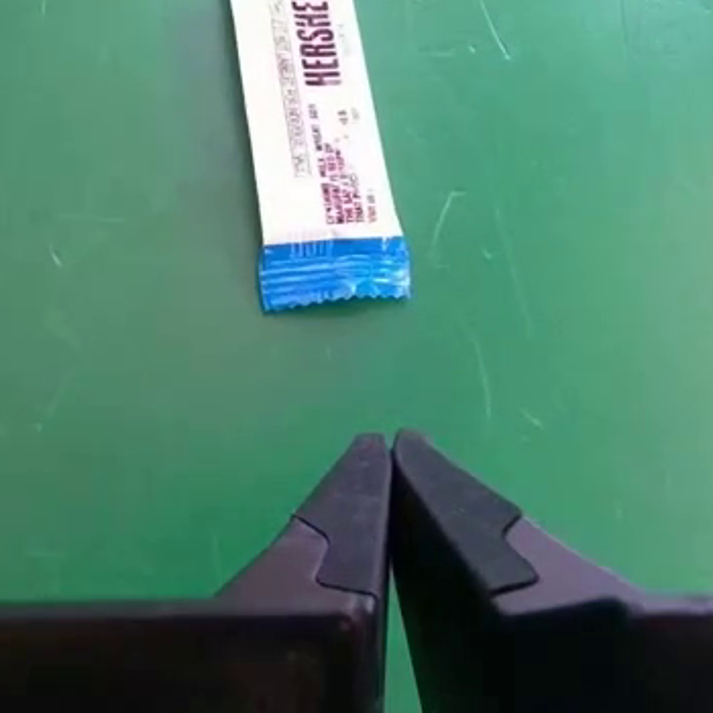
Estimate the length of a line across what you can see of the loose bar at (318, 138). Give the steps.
Physical span ≈ 2.8 cm
Opposite edges: (252, 146), (377, 132)
Apparent span = sqrt((377 - 252)^2 + (146 - 132)^2) = 126 px
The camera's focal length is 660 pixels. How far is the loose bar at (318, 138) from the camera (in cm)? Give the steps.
Depth = focal length * physical span / apparent span = 660 * 2.8 / 126 = 14.7 cm
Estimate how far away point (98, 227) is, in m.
0.140
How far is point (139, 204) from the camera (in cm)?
14.2
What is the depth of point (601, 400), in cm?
15.2
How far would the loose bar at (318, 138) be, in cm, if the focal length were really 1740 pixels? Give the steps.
Depth = focal length * physical span / apparent span = 1740 * 2.8 / 126 = 38.7 cm
